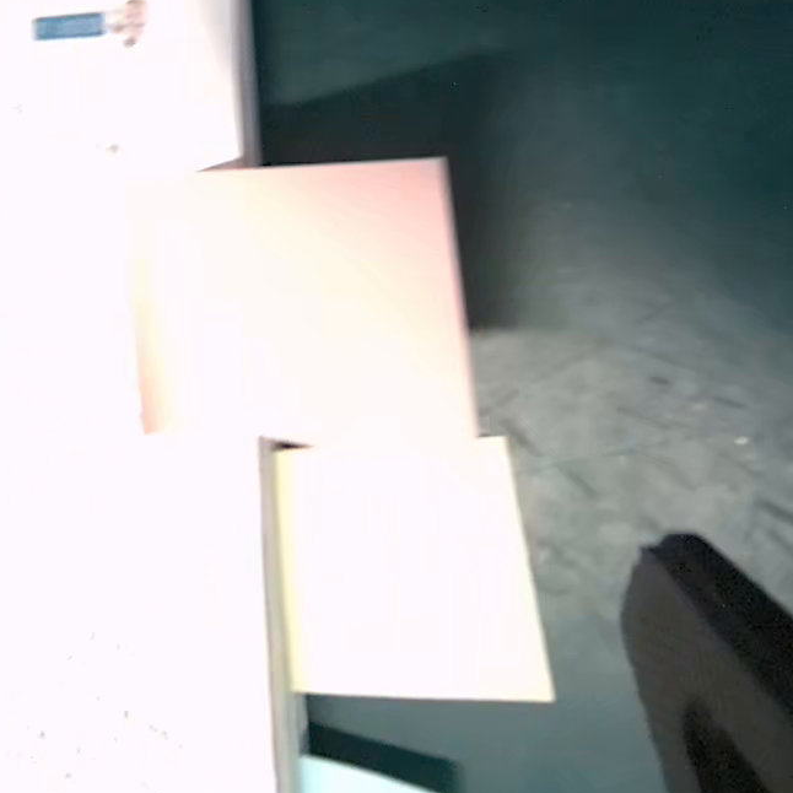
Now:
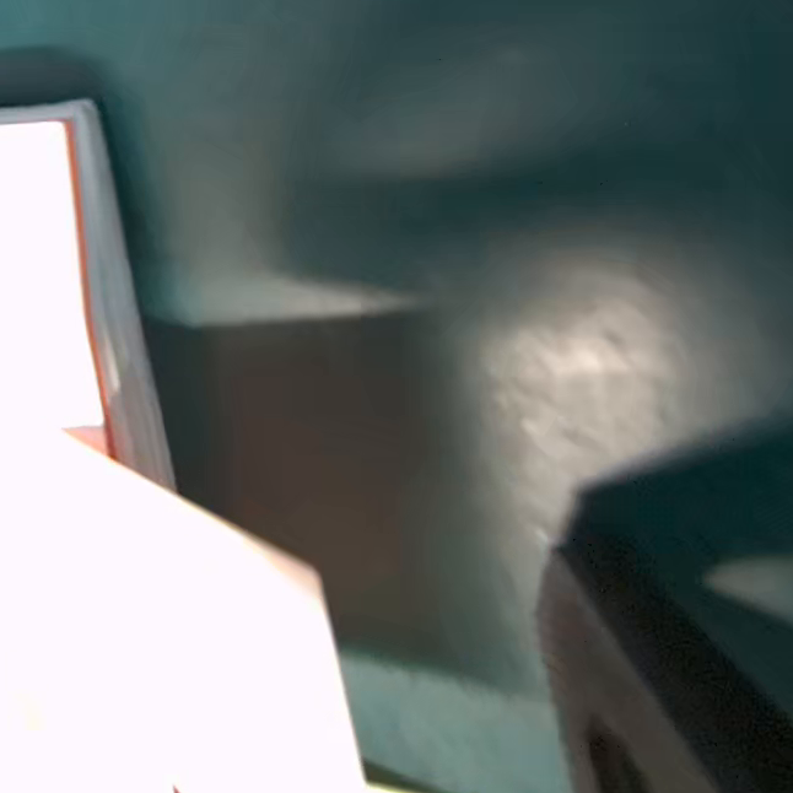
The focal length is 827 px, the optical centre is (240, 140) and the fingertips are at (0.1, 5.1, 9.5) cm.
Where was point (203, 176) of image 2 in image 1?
out of view
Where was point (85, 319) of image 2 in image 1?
[221, 97]
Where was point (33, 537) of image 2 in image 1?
[163, 255]
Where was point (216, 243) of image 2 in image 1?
[331, 38]
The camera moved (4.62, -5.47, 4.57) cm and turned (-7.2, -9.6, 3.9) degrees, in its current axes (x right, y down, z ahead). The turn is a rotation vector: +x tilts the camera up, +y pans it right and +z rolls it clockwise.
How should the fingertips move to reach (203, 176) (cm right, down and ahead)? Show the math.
In image 1: out of view, so can't triangulate
Depth ~ 11.1 cm
Right of the camera = (x - centre x) * depth / focal length = (203 - 240) * 11.1 / 827 = -0.5 cm
Down from the camera = (y - centre y) * depth / focal length = (176 - 140) * 11.1 / 827 = 0.5 cm
From the fingertips = (right, down, depth) - fingertips = (-0.5, 0.5, 11.1) - (0.1, 5.1, 9.5) = (-0.6, -4.6, 1.6) cm
If I closed now, would that point be between the fingertips? no
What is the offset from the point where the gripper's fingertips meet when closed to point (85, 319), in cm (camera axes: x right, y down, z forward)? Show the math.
In image 1: (221, 97)
Lens distortion: small
With the camera's turn undone = (221, 97) rotated by (7.2, 9.6, -3.9) degrees = (355, -13)
Disparity in y = -13 - 319 = -332 px
Pixels from centre = -13 - 140 = -153 px
Depth = (focal length * move down - pixels from centre * move ahead) / disparity = (827 * (-5.47) - (-153) * 4.57) / (-332) = (-4523.69 - (-699.21)) / (-332) = -3824.48 / (-332) = 11.5 cm
Right of the camera ~ -2.2 cm
Down from the camera ~ 2.3 cm
From the fingertips = (right, down, depth) - fingertips = (-2.2, 2.3, 11.5) - (0.1, 5.1, 9.5) = (-2.3, -2.8, 2.0) cm
If I closed now, would that point be between the fingertips? no
